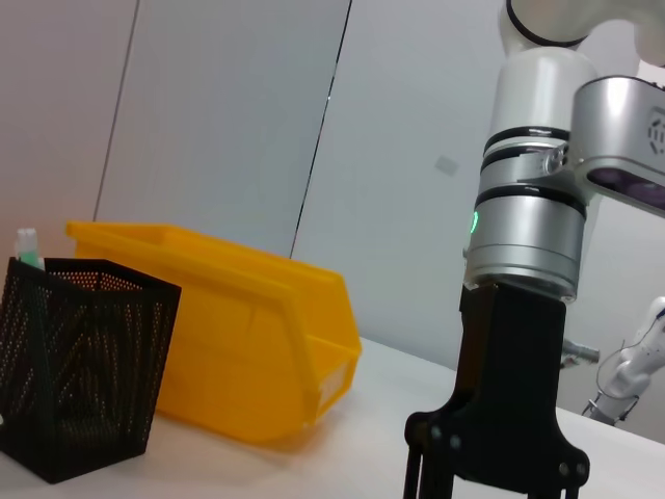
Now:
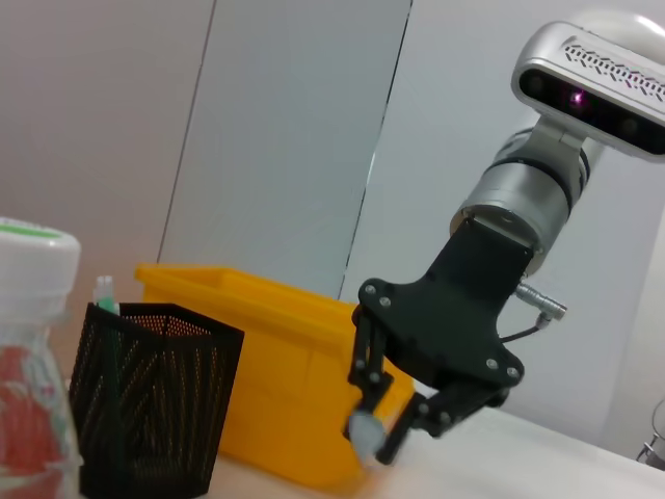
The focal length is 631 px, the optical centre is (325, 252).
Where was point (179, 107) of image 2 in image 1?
[113, 53]
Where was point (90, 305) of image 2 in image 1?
[12, 259]
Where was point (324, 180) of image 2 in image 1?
[272, 136]
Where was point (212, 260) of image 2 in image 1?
[154, 217]
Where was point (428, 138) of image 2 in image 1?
[379, 94]
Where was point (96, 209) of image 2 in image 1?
[23, 160]
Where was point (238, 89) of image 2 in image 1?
[178, 36]
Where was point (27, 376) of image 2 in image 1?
out of view
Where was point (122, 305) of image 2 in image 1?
[47, 260]
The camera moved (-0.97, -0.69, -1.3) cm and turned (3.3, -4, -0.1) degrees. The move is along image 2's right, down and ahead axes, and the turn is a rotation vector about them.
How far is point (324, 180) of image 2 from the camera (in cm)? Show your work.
Same point in image 1: (272, 136)
Lens distortion: small
Corrected for the turn = (272, 136) rotated by (-3.3, 4, 0.1) degrees = (317, 174)
Disparity in x = 317 − 324 = -7 px, too small to triangulate
Depth by eye ≈ 86.7 cm
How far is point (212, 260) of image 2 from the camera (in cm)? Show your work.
Same point in image 1: (154, 217)
Lens distortion: small
Corrected for the turn = (154, 217) rotated by (-3.3, 4, 0.1) degrees = (201, 253)
Disparity in x = 201 − 212 = -11 px
Pixels from centre = 201 − 325 = -124 px
Depth = (focal length × move right − pixels from centre × move ahead) ÷ disparity = (631 × (-0.97) − (-124) × (-1.3)) ÷ (-11) = (-612.07 − 161.2) ÷ (-11) = -773.27 ÷ (-11) = 70.3 cm
